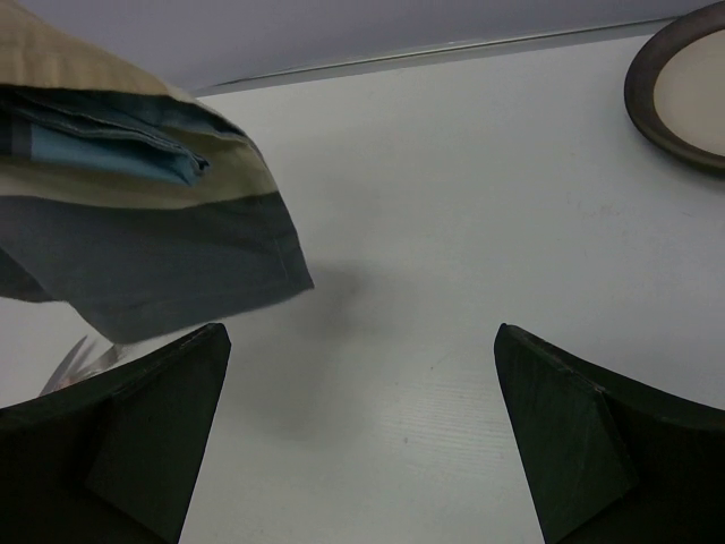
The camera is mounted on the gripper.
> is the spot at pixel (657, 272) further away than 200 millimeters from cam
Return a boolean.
true
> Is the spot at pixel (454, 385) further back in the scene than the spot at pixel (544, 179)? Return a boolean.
false
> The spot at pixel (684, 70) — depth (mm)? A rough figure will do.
The spot at pixel (684, 70) sits about 455 millimeters away.
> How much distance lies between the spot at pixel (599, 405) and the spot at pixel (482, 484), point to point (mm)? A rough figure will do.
Estimated: 308 millimeters.
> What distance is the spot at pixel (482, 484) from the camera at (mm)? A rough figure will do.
Its depth is about 348 millimeters.
